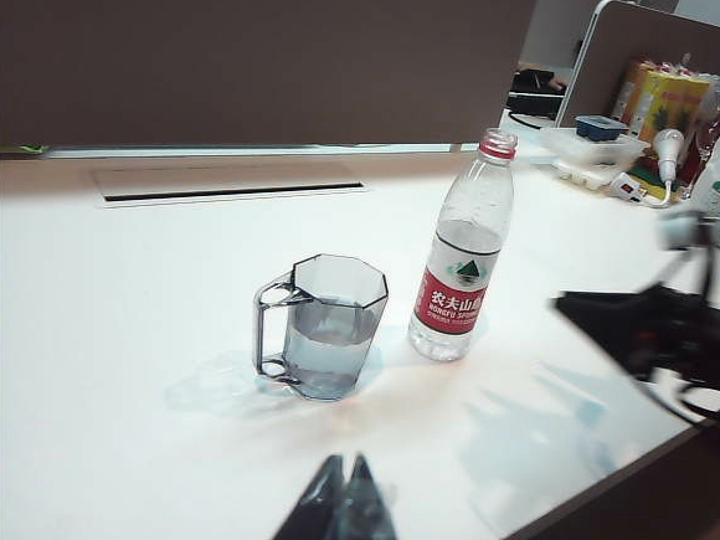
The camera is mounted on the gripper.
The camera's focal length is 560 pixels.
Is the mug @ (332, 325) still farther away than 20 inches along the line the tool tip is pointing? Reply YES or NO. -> NO
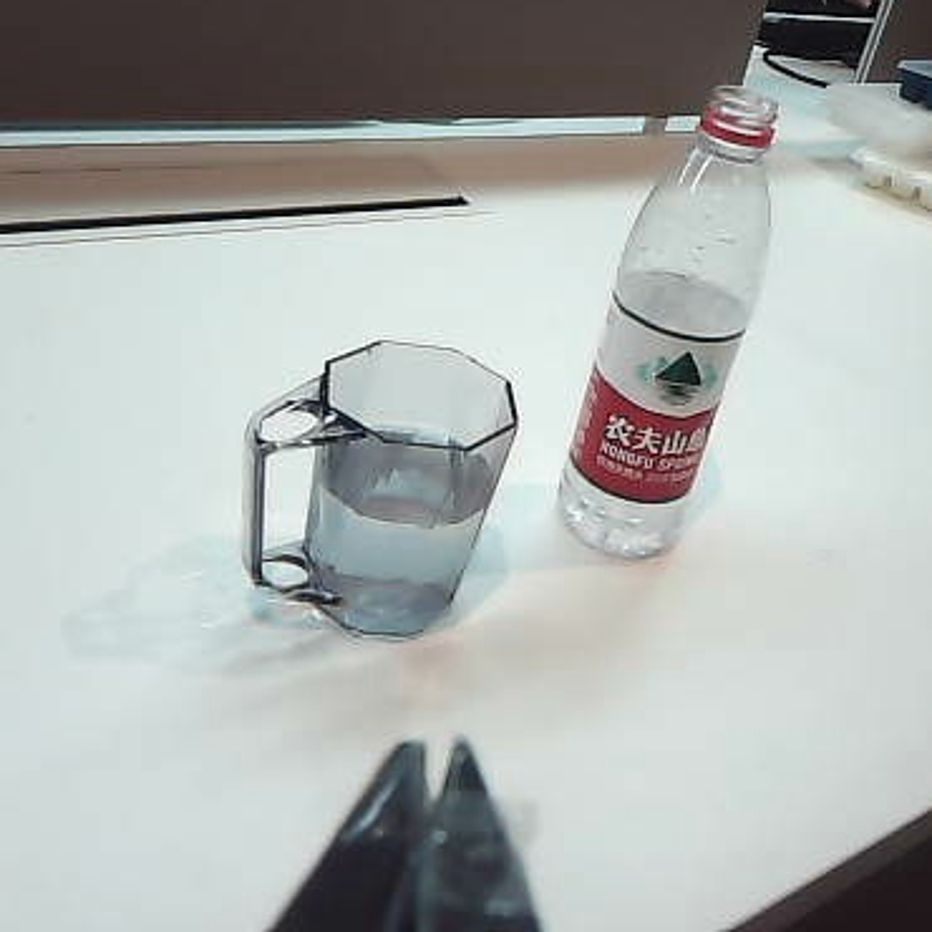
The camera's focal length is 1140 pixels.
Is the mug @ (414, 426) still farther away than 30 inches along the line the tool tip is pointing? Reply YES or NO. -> NO
